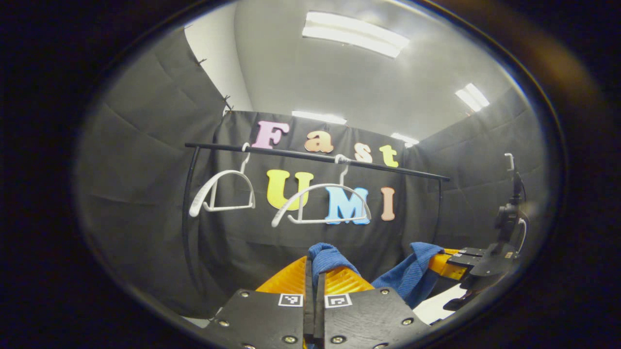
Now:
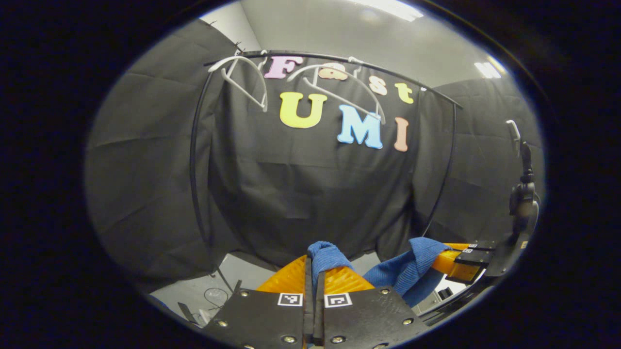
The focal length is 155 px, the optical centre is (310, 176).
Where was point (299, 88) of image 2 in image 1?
[285, 166]
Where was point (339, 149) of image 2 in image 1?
[327, 231]
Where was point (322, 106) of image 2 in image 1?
[309, 186]
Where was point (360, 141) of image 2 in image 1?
[347, 220]
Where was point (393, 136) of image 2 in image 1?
[379, 208]
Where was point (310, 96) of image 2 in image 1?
[297, 174]
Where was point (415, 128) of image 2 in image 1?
[401, 194]
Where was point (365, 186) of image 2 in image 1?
[354, 260]
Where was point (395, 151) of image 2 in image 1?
[383, 222]
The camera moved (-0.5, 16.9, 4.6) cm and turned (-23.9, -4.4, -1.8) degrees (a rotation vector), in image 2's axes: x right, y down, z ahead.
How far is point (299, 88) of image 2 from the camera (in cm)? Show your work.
In image 1: (285, 166)
Lens distortion: too large to triangulate
Depth ≈ 92.5 cm
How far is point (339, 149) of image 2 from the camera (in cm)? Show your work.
In image 1: (327, 231)
Lens distortion: too large to triangulate
Depth ≈ 92.9 cm
